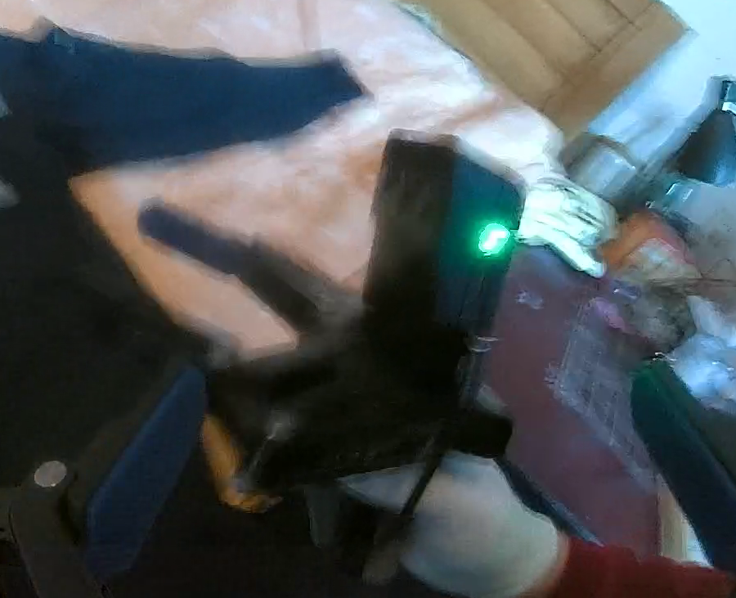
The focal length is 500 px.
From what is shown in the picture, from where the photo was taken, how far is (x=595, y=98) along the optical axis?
88.7 cm

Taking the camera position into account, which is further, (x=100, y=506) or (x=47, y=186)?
(x=47, y=186)

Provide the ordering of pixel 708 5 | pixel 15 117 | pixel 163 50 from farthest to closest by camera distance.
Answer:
pixel 708 5 → pixel 163 50 → pixel 15 117

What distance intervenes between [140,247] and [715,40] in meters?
1.14

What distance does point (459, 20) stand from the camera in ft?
3.04

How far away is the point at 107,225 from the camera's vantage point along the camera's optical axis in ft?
1.30

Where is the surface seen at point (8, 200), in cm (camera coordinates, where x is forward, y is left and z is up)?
(32.0, 28.8, 6.3)

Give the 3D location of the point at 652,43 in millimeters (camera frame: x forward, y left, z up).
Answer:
(808, -577, 507)

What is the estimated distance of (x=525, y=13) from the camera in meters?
0.88

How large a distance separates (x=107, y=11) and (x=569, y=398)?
31.18 inches

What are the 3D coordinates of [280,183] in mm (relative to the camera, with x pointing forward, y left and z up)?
(540, 98, 125)

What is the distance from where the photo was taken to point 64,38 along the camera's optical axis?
0.44m

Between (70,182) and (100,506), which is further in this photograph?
(70,182)

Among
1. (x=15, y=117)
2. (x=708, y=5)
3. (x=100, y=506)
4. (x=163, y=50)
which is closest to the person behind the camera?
(x=100, y=506)

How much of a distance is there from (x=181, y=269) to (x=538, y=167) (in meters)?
0.52

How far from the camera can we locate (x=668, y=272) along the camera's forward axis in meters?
0.73

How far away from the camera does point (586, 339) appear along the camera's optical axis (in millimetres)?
680

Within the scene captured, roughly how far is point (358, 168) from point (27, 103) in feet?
1.27

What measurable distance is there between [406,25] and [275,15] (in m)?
0.22

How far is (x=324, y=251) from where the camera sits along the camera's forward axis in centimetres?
50.2

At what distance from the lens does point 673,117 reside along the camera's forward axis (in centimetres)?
90.4

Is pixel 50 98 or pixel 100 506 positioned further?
pixel 50 98

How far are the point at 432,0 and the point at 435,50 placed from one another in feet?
1.02
